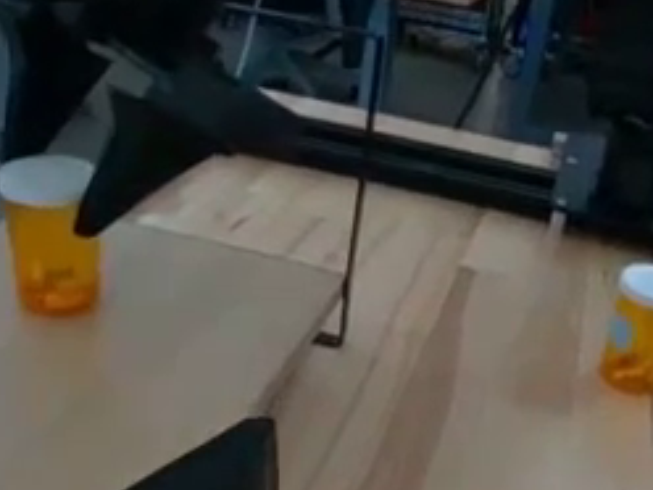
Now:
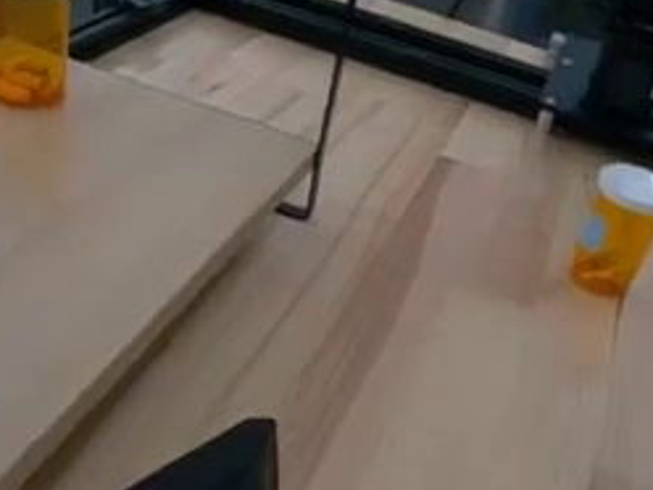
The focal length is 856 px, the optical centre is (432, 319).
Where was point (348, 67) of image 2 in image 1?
[368, 191]
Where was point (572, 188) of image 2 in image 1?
[593, 286]
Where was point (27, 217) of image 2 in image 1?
[80, 380]
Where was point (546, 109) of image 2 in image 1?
[557, 210]
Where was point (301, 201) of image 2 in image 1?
[334, 328]
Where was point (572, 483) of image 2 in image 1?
out of view
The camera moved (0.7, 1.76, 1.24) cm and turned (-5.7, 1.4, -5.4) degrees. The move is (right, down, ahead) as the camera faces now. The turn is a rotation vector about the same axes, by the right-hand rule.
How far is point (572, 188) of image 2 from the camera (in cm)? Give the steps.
In image 1: (593, 286)
Lens distortion: small
Without the rotation = (593, 286) rotated by (5.7, -1.4, 5.4) degrees = (579, 215)
Parallax in y = 215 - 188 = 27 px
Pixels from centre = 215 - 319 = -104 px
Depth = (focal length * move down - pixels from centre * move ahead) / parallax = (856 * 1.76 - (-104) * 1.24) / 27 = (1506.56 - (-128.96)) / 27 = 1635.52 / 27 = 60.6 cm
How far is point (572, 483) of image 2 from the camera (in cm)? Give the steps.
In image 1: out of view, so can't triangulate
Depth: about 37.5 cm
